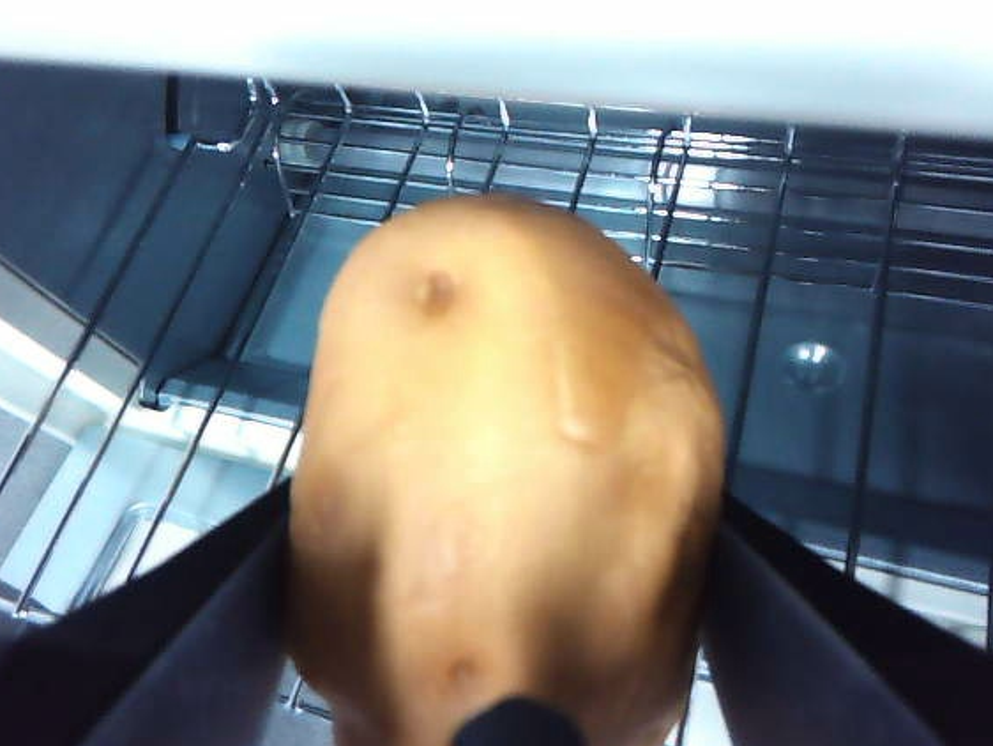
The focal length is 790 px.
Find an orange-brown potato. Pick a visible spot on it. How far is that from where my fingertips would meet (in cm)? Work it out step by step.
Where the fingertips would meet: pixel (506, 492), depth ~ 13.4 cm
Orange-brown potato: pixel (502, 467), depth ~ 8.3 cm
Ahead = object depth - fingertip depth = 8.3 - 13.4 = -5.1 cm
Right of the fingertips ~ 0.0 cm
Down from the fingertips ~ -1.2 cm
Distance = sqrt(ahead**2 + right**2 + down**2) = sqrt((-5.1)**2 + 0.0**2 + (-1.2)**2) = 5.2 cm
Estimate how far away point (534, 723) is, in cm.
7.4
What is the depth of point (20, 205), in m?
0.182
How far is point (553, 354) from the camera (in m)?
0.087
